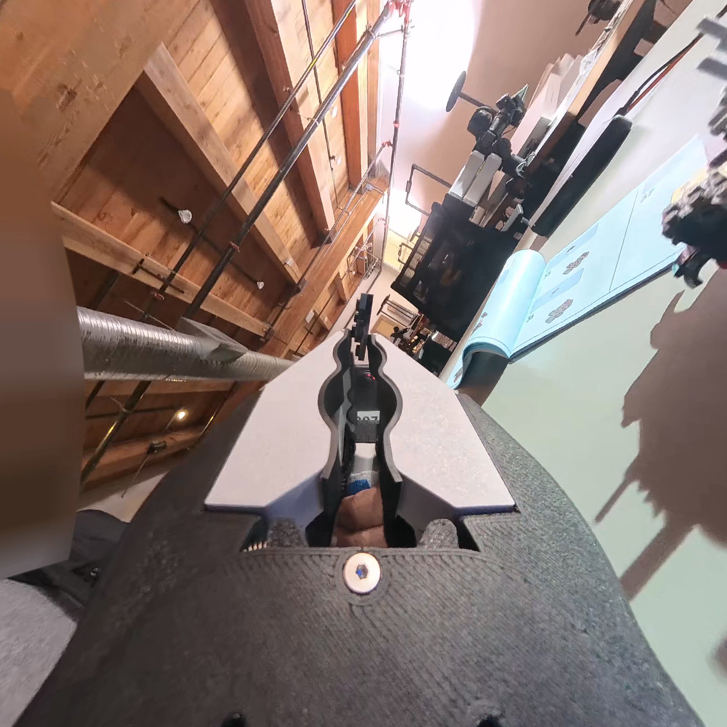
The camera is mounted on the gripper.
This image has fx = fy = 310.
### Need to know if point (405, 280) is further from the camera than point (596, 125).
Yes

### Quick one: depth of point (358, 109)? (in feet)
~14 ft

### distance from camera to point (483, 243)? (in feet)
~4 ft

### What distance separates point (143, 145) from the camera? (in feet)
~8 ft

